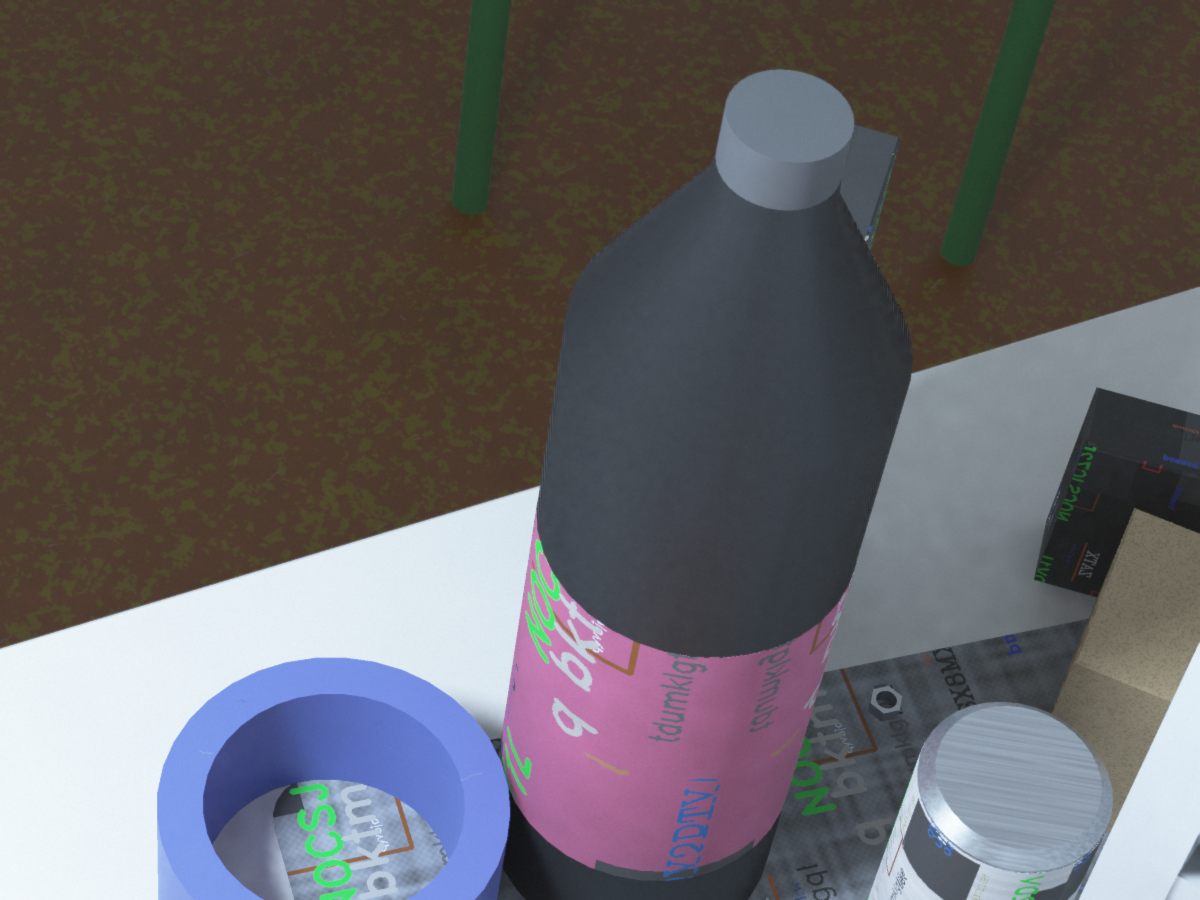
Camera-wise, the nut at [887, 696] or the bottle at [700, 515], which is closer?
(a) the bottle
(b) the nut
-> a
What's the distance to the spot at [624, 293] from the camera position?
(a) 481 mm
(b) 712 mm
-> b
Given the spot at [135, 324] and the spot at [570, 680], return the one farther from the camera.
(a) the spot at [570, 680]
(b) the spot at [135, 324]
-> b
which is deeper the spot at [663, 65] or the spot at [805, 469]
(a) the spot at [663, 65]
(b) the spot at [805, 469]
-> a
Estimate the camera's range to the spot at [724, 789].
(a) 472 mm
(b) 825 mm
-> b
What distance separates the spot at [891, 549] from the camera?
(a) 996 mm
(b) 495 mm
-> a
